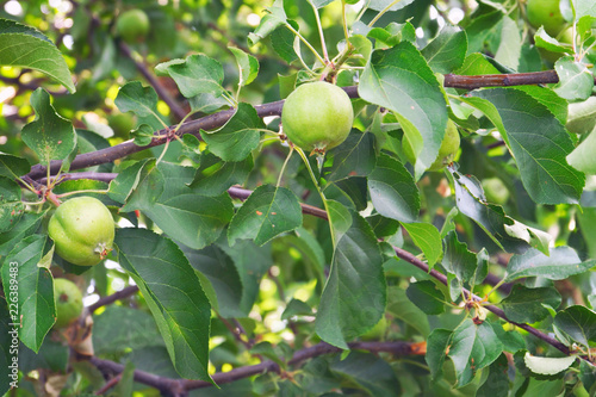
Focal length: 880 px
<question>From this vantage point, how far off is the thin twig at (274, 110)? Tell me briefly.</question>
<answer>Roughly 51.5 centimetres from the viewpoint.</answer>
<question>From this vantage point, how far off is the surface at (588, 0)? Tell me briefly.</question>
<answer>Roughly 54.3 centimetres from the viewpoint.</answer>
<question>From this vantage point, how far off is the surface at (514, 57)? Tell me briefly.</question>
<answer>Roughly 66.3 centimetres from the viewpoint.</answer>
